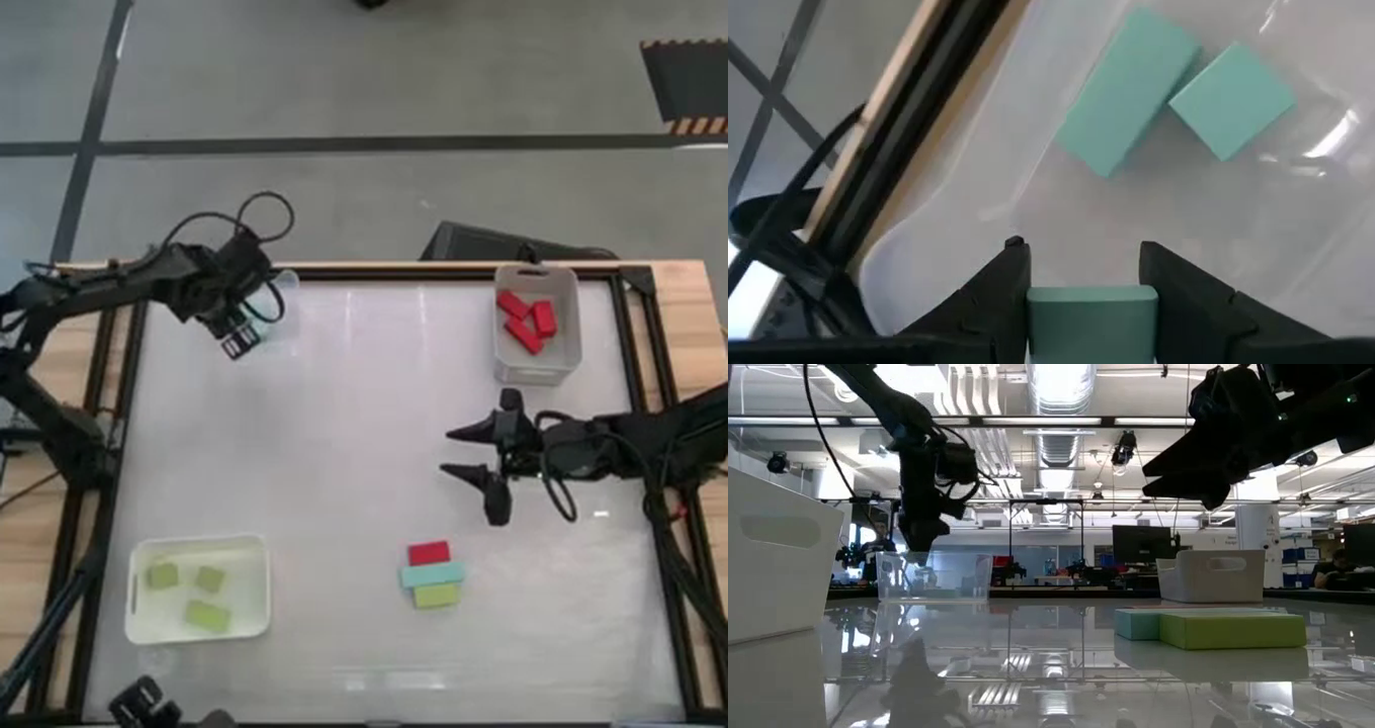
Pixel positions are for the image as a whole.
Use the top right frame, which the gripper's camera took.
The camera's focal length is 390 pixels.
How much farther from the camera is the spot at pixel (1058,56) than the teal block at (1092,329)? 101 mm.
Give the depth of the spot at pixel (762,130) relative to the camera. 1449 mm.
Which one is deeper in the image, the spot at pixel (1070,161) or the spot at pixel (874,255)? The spot at pixel (874,255).
How far does the camera sit from the spot at pixel (896,231)? 240 mm.
Could you estimate how far the spot at pixel (843,50) is from the camera? 1193 mm.
